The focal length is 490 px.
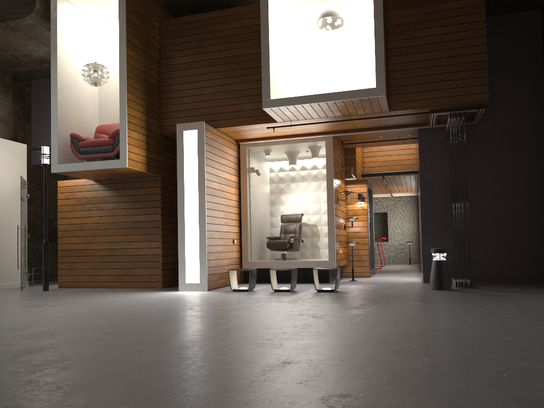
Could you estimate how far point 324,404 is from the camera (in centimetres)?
231

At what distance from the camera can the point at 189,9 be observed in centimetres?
1032

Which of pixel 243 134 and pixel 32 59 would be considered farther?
pixel 32 59

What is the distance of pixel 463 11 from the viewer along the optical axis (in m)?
8.26

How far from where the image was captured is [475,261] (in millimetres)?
9176

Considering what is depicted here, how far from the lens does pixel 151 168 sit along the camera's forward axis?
9.34 meters

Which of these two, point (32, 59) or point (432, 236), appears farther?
point (32, 59)

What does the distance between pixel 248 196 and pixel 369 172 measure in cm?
389

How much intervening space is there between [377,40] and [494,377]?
6.11 metres

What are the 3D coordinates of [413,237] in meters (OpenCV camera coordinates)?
(5.40, 1.29, 18.56)

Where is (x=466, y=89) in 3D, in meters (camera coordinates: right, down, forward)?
(3.22, -1.88, 8.14)

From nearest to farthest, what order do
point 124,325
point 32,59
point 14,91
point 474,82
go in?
point 124,325
point 474,82
point 32,59
point 14,91

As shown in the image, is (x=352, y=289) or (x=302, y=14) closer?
(x=352, y=289)

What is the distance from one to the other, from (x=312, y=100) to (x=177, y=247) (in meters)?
4.31

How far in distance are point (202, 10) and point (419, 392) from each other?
379 inches

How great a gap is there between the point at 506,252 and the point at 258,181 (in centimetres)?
537

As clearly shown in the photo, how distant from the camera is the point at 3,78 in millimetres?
11552

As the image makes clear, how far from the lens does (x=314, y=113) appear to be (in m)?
8.51

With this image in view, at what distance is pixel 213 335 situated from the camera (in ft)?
14.0

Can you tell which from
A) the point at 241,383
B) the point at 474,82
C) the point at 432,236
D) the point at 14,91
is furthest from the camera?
the point at 14,91

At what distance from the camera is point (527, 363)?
3.01 m

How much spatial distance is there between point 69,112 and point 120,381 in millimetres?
7738

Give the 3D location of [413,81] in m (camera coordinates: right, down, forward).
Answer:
(2.41, -2.08, 8.40)
